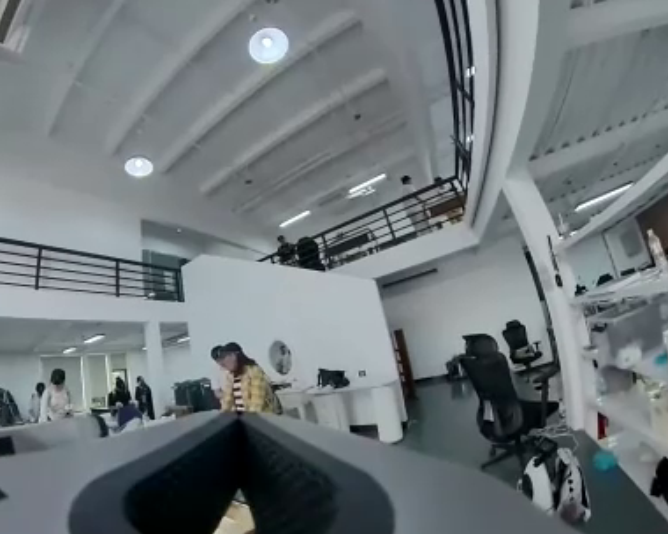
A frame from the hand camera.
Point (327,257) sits 6174 mm from the camera.
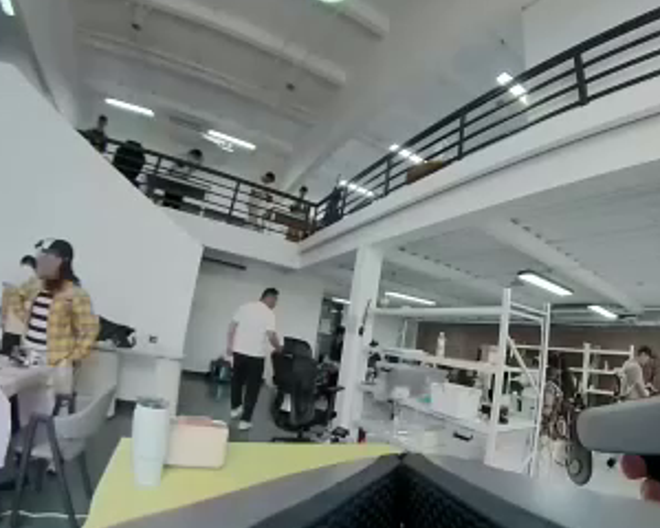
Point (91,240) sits 3544 mm from the camera.
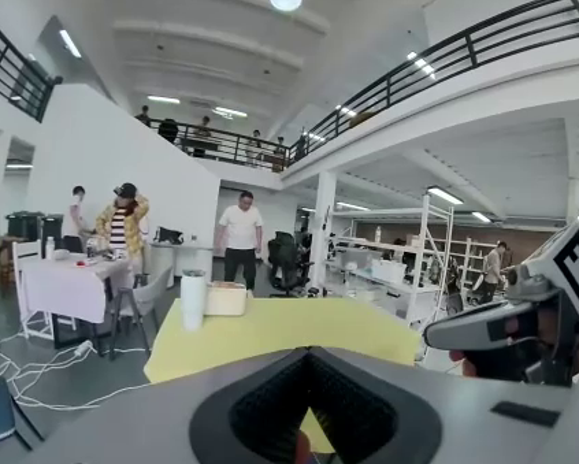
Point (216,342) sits 690 mm from the camera.
